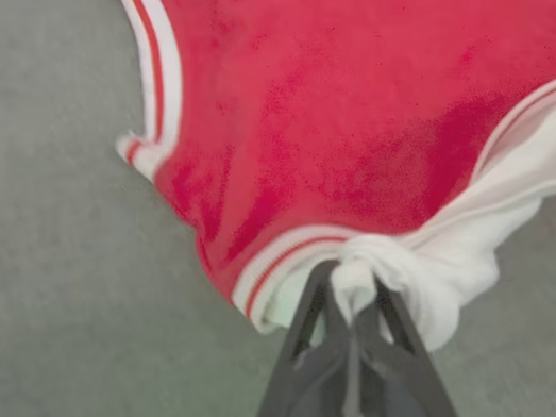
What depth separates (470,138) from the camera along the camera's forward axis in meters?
0.20

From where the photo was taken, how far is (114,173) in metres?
0.23

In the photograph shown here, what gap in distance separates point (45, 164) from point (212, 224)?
0.08 meters

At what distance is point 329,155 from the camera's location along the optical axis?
0.20 meters

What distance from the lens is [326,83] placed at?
0.21 meters

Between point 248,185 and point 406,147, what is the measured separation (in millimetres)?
63

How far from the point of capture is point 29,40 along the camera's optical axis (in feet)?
0.87

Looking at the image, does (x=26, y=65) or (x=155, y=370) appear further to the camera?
(x=26, y=65)

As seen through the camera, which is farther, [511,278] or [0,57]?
[0,57]

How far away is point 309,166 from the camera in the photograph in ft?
0.65

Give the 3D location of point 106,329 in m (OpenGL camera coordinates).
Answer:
(-0.062, -0.044, -0.202)

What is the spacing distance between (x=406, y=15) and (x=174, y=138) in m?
0.11

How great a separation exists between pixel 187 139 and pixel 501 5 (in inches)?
5.85

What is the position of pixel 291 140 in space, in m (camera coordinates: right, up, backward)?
(0.005, 0.026, -0.202)

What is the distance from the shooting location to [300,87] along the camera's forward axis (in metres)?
0.21

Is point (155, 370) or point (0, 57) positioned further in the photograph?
point (0, 57)

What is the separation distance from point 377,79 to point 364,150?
0.03 m

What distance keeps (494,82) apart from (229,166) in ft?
0.37

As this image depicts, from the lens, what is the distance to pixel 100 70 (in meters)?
0.25

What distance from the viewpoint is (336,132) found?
203 mm

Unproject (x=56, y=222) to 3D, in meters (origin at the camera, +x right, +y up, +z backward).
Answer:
(-0.088, -0.005, -0.221)
